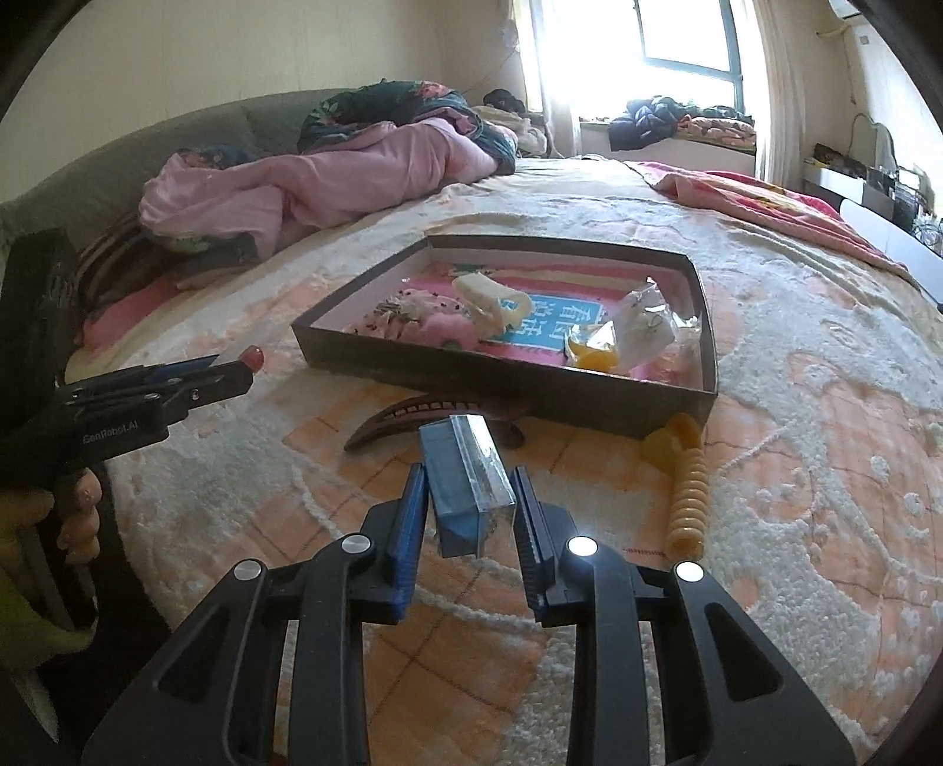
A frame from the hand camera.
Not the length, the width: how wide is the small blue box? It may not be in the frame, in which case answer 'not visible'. 2.4 centimeters.
